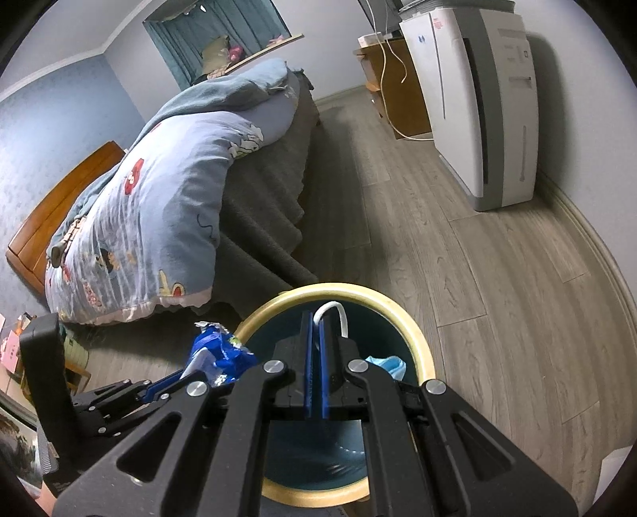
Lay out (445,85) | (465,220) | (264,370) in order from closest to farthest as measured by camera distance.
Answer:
(264,370) → (445,85) → (465,220)

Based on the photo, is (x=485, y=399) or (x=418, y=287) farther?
(x=418, y=287)

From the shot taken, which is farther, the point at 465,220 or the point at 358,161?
the point at 358,161

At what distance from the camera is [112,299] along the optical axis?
22.69 inches

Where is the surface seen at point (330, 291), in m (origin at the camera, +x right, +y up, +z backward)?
(0.018, -0.038, -0.295)

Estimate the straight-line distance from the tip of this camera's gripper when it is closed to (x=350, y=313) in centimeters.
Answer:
18.2

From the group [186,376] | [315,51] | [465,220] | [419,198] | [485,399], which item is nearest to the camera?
[186,376]

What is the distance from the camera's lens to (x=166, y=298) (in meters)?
0.306

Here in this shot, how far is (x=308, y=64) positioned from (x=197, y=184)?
270.4 cm

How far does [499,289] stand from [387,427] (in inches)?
21.80

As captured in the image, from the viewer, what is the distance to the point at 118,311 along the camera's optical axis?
603 mm

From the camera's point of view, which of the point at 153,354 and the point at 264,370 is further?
the point at 153,354

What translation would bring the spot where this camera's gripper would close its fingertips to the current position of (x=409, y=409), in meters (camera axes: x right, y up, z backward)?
(0.029, -0.011, 0.065)

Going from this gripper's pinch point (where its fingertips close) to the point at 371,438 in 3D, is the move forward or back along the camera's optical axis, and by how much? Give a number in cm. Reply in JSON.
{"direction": "back", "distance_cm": 7.8}

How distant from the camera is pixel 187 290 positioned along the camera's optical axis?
0.903 ft

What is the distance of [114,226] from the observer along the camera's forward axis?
0.417m

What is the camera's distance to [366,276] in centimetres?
62.6

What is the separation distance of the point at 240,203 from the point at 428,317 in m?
0.447

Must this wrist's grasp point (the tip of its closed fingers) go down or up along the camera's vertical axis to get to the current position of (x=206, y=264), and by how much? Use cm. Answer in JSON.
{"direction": "up", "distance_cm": 3.1}

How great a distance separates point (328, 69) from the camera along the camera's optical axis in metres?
2.077

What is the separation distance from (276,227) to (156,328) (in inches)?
29.67

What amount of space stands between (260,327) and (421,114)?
1155 millimetres

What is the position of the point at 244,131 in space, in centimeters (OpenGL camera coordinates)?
(-12.2, 22.2, -36.9)

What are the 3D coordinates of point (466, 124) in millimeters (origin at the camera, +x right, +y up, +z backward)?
(371, 334, -447)

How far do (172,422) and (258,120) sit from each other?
603mm

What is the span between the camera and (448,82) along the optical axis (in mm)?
424

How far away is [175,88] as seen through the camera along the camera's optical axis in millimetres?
2082
